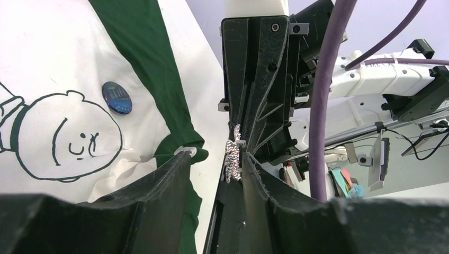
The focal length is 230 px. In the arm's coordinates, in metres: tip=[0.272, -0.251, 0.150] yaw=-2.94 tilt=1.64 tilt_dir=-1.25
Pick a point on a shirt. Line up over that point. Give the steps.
Shirt: at (58, 58)
Where the gripper would land: (78, 205)
Gap right in the image ≈ -0.091 m
Gap up in the image ≈ 0.115 m
Image right, in the arm's axes = (cos(yaw), sin(yaw)) = (cos(-2.94), sin(-2.94)) = (-0.980, -0.200)
Image up, in the arm's axes = (-sin(yaw), cos(yaw)) = (0.200, -0.980)
Move = gap right * image right + gap up * image up = -0.091 * (-0.980, -0.200) + 0.115 * (0.200, -0.980) = (0.112, -0.095) m
New position = tip + move = (0.272, -0.251) + (0.112, -0.095) = (0.384, -0.346) m
Distance to move = sqrt(0.112^2 + (-0.095)^2) = 0.147 m
Already lined up (within 0.02 m)? 0.147 >= 0.02, so no
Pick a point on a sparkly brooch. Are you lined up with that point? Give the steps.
Sparkly brooch: at (231, 156)
Where the gripper would land: (78, 205)
Gap right in the image ≈ 0.015 m
Gap up in the image ≈ 0.008 m
Image right, in the arm's axes = (cos(yaw), sin(yaw)) = (cos(-2.94), sin(-2.94)) = (-0.980, -0.200)
Image up, in the arm's axes = (-sin(yaw), cos(yaw)) = (0.200, -0.980)
Move = gap right * image right + gap up * image up = 0.015 * (-0.980, -0.200) + 0.008 * (0.200, -0.980) = (-0.013, -0.011) m
New position = tip + move = (0.272, -0.251) + (-0.013, -0.011) = (0.259, -0.262) m
Distance to move = sqrt((-0.013)^2 + (-0.011)^2) = 0.017 m
Lined up (within 0.02 m)? 0.017 < 0.02, so yes
